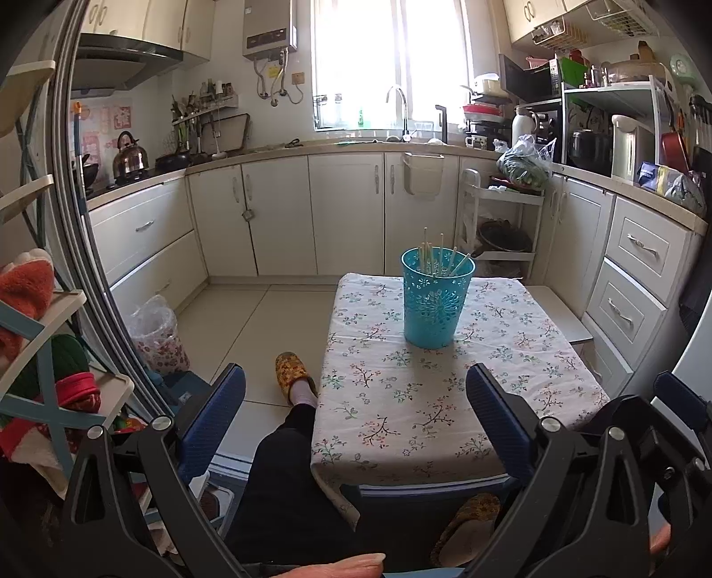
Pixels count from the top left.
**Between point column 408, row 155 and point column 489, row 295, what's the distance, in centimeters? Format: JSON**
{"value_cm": 75.4}

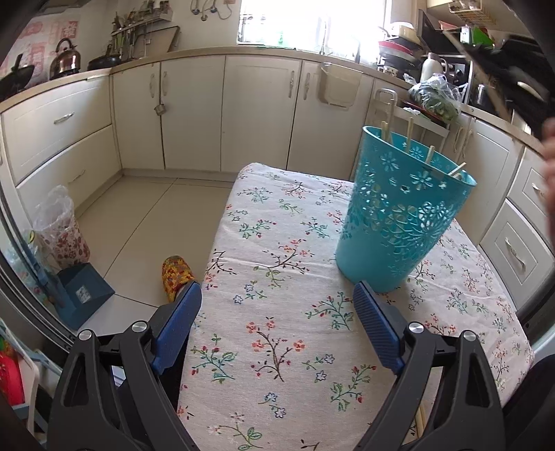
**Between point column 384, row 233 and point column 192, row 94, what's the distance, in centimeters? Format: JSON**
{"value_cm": 112.2}

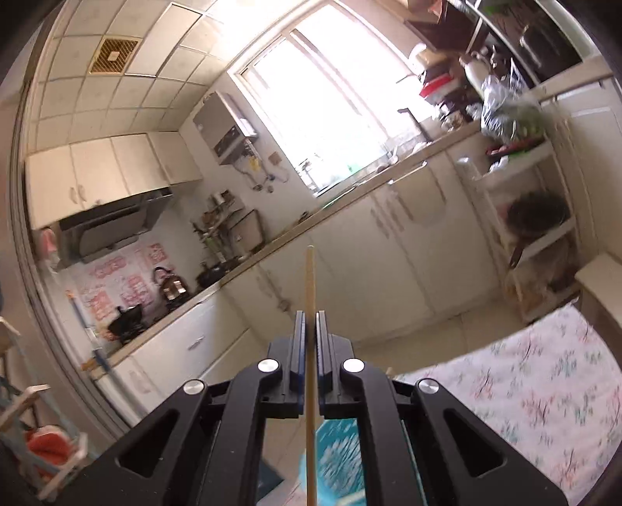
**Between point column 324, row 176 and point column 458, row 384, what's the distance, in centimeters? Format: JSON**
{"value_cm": 157.0}

